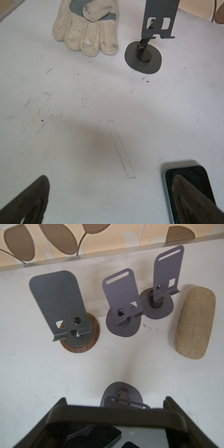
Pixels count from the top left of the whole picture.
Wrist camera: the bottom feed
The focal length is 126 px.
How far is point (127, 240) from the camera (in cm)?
36.8
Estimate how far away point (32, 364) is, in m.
0.280
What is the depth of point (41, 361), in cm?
28.1
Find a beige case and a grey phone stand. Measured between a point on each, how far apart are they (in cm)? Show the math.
Beige case: pixel (194, 322), depth ≈ 25.8 cm
Grey phone stand: pixel (122, 394), depth ≈ 24.3 cm
Offset in the image plane ≈ 19.9 cm
Depth offset = 25.8 − 24.3 = 1.5 cm
Straight-line distance = √(offset in the image plane² + depth offset²) = √(19.9² + 1.5²) = 20.0 cm
